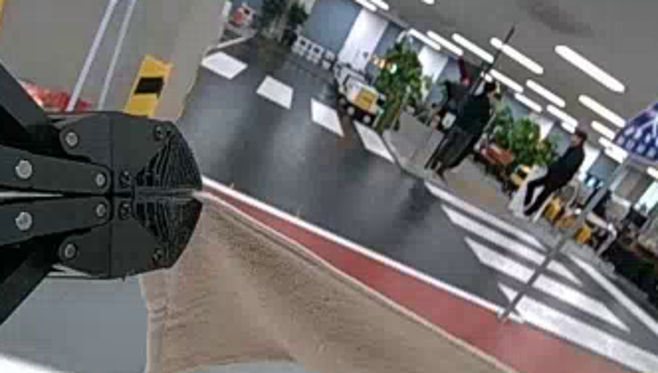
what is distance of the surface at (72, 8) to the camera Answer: 174.3 centimeters
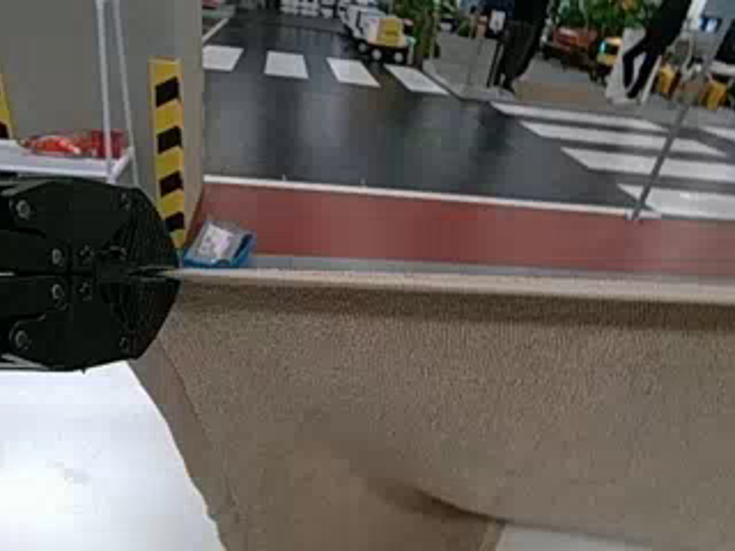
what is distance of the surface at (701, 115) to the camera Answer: 750.0 centimeters
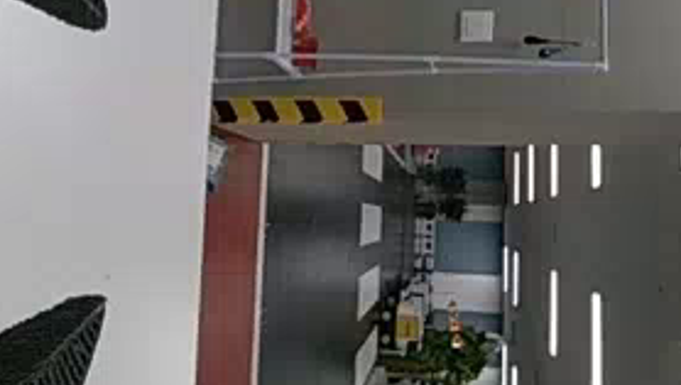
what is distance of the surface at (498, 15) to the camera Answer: 205.6 centimeters
